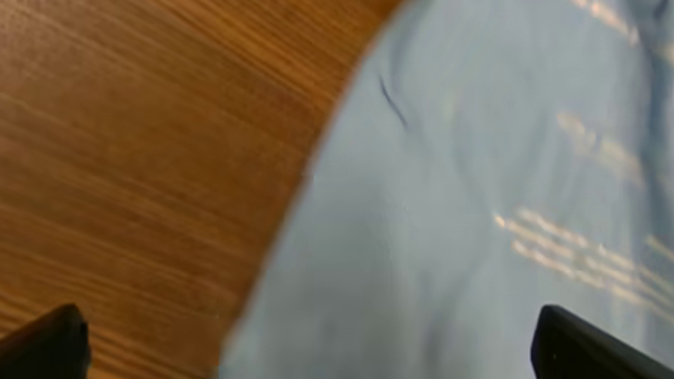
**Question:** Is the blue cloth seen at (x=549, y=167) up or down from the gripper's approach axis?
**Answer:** Down.

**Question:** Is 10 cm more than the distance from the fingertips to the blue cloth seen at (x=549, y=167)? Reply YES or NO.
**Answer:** NO.

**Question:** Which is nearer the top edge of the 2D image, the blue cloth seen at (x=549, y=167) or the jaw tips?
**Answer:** The blue cloth seen at (x=549, y=167).

